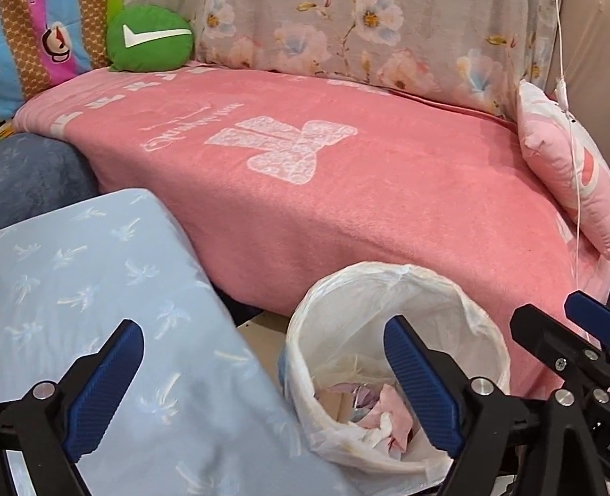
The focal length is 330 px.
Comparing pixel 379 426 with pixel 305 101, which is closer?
pixel 379 426

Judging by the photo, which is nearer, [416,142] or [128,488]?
[128,488]

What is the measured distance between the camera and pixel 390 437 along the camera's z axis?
0.36 metres

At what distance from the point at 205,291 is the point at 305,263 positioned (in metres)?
0.17

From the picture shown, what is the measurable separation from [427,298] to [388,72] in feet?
2.52

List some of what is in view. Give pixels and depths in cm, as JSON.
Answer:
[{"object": "light blue cushion", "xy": [43, 307], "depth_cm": 29.2}, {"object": "bin", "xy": [394, 270], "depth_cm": 38.9}]

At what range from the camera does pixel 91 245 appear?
15.01 inches

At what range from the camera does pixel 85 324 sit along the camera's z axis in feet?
0.96

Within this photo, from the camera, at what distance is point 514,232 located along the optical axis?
1.430 ft

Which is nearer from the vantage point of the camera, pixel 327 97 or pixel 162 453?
pixel 162 453

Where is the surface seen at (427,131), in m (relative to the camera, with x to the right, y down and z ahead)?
(0.287, -0.259, 0.679)

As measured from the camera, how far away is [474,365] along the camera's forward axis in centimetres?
34.4

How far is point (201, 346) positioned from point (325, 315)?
151 mm

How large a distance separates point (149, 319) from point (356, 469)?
0.834ft

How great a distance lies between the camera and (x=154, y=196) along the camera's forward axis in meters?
0.49

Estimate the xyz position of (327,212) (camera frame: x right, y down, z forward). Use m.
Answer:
(0.030, -0.047, 0.433)

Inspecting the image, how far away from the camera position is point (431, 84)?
83.3cm

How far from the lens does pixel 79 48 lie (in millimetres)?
794
